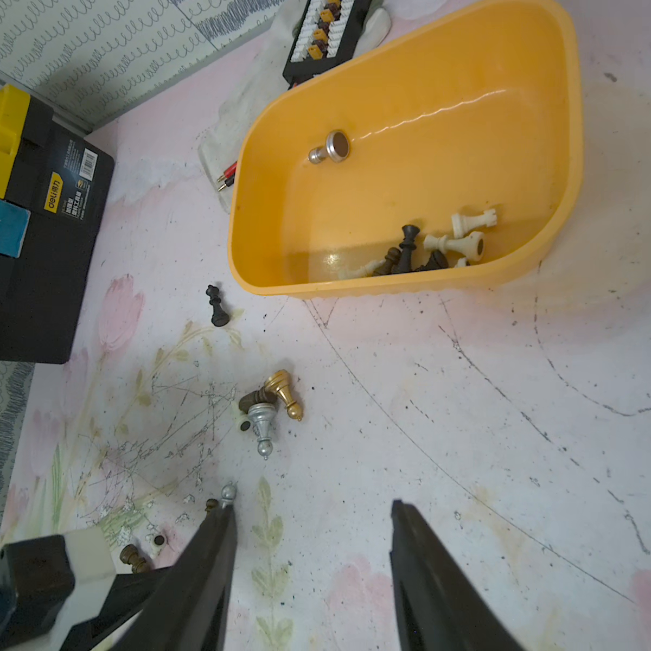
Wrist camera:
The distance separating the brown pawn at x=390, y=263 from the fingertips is 21.7 centimeters.
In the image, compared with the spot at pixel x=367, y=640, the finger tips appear higher.
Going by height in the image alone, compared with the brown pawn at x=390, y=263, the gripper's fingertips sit lower.
